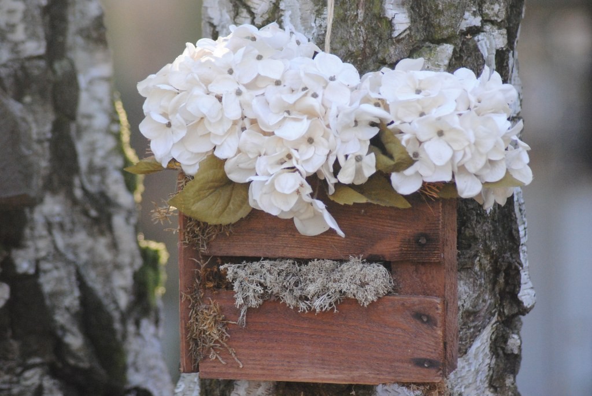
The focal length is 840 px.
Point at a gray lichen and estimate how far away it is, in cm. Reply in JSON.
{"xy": [307, 283], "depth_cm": 74.3}
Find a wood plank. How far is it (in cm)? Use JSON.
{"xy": [336, 342], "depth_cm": 75.2}
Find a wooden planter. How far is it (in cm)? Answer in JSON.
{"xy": [354, 326], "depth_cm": 74.9}
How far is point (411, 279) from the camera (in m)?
0.751
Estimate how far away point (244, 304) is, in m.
0.749
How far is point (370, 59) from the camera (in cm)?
87.0
